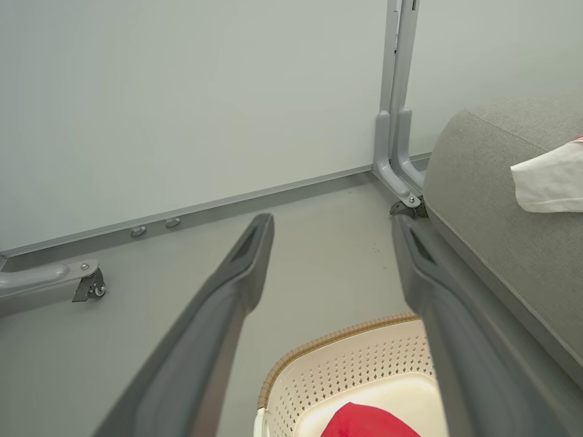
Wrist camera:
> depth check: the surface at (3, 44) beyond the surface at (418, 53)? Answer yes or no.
no
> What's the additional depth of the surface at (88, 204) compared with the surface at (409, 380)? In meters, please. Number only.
0.232
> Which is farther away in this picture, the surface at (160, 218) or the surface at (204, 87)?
surface at (160, 218)
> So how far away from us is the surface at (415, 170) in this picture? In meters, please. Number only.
0.810
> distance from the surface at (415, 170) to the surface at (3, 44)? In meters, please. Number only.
0.894
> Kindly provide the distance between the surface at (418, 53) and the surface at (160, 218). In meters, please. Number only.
0.756
